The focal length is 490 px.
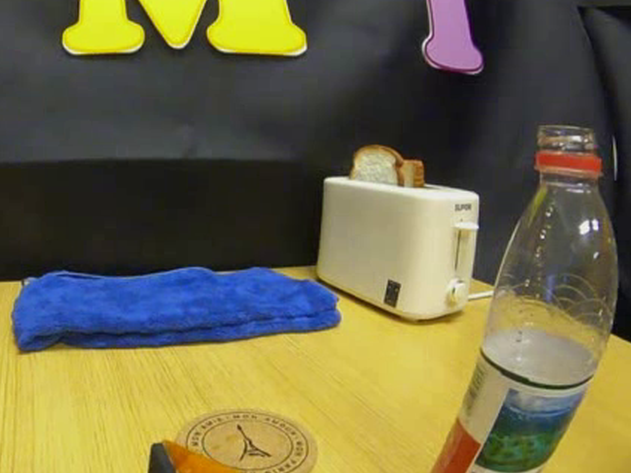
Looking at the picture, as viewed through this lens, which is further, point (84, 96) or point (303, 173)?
point (303, 173)

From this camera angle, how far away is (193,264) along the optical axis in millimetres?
642

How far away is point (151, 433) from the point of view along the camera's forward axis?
0.270 m

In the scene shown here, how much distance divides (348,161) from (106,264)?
0.386 m

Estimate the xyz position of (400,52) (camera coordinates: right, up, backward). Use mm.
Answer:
(168, 315, -716)

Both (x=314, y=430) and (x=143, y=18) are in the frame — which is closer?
(x=314, y=430)

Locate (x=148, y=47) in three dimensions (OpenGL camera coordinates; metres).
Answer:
(-0.195, 0.289, -0.567)

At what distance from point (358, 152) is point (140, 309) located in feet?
1.237

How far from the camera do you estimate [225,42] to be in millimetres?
607

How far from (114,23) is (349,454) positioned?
2.002ft

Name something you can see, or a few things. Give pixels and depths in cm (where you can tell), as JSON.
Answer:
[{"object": "round coaster", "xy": [257, 448], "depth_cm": 27.2}, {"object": "white toaster", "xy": [396, 246], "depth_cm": 54.2}, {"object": "blue towel", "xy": [172, 305], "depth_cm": 43.6}, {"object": "water bottle", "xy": [525, 355]}]

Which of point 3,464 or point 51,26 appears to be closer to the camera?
point 3,464

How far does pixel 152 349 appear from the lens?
39.8 cm

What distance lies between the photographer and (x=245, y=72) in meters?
0.624

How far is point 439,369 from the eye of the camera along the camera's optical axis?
42.7 cm

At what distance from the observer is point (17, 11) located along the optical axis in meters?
0.488

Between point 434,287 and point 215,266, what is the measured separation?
1.014 feet

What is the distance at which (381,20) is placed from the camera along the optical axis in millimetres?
699
